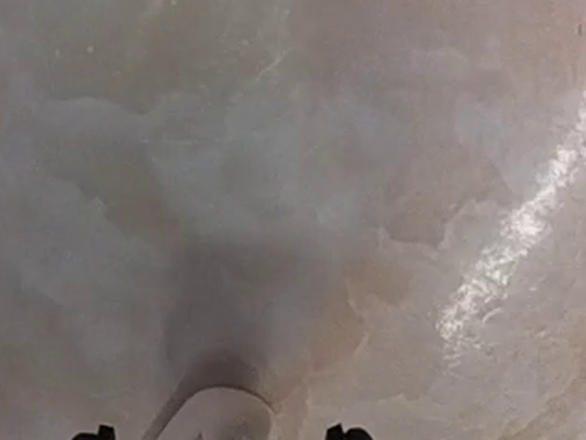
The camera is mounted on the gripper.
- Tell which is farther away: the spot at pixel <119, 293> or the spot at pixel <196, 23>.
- the spot at pixel <119, 293>
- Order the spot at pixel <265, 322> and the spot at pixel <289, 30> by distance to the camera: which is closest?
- the spot at pixel <289, 30>
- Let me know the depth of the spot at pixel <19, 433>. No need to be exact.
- 14 cm
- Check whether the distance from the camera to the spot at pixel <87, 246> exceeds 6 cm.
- yes
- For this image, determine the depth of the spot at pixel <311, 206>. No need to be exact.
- 11 cm
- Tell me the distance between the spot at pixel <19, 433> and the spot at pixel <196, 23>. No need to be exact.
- 10 cm
